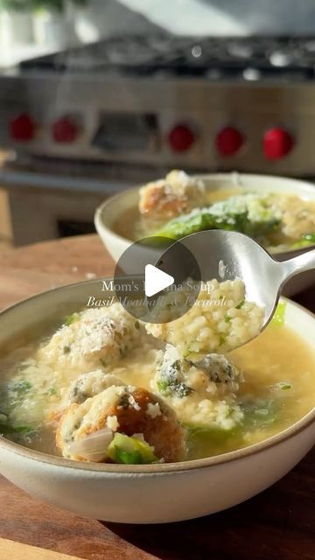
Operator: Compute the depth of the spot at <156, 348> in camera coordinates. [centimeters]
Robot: 52.9 centimeters
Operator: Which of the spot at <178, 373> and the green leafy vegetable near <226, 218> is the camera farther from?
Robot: the green leafy vegetable near <226, 218>
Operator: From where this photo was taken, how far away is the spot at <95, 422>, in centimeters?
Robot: 42.9 centimeters
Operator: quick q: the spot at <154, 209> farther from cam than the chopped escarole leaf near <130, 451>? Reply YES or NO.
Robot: YES
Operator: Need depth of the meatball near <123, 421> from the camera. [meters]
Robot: 0.428 meters
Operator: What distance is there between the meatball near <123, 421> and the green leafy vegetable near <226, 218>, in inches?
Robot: 9.6 inches
